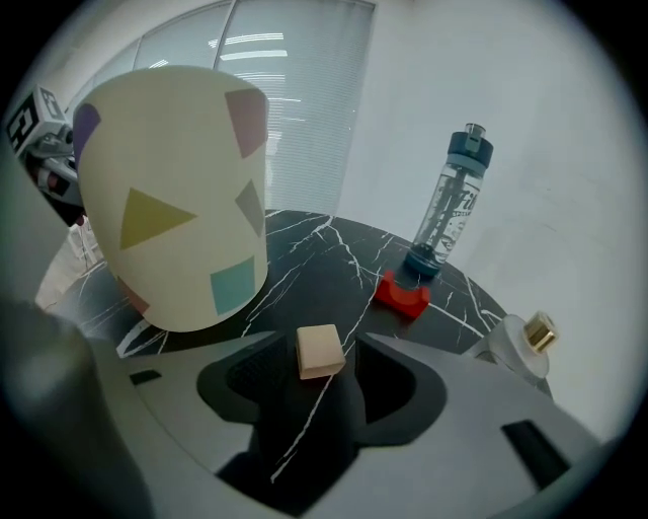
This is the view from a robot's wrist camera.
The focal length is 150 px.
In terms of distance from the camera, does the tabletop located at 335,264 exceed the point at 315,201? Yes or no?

No

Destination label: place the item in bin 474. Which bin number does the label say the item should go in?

The item should go in bin 474.

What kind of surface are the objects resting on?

A black marble-patterned table

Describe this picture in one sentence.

A gripper's-eye view shows a dark table with white veins holding a large cream cylinder with coloured shapes, a clear bottle with a dark blue-green lid, a red object, a small beige block and a white item with a gold top.

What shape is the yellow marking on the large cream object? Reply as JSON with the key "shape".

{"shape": "triangle"}

